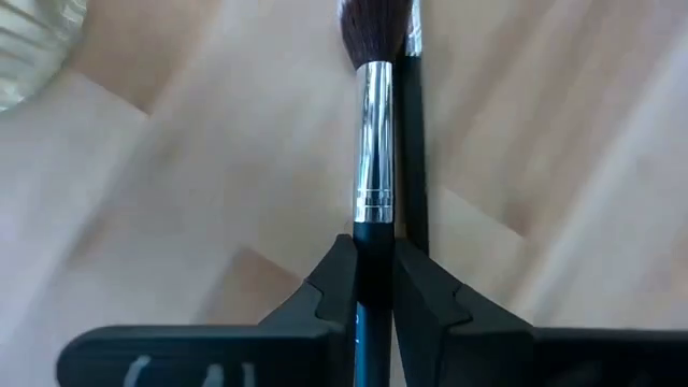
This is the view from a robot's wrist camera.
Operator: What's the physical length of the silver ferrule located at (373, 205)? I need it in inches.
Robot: 1.7 inches.
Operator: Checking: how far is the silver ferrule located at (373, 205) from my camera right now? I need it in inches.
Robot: 3.7 inches.
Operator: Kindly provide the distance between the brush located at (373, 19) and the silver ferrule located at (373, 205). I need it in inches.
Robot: 2.0 inches.
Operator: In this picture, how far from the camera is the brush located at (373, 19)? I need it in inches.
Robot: 3.6 inches.
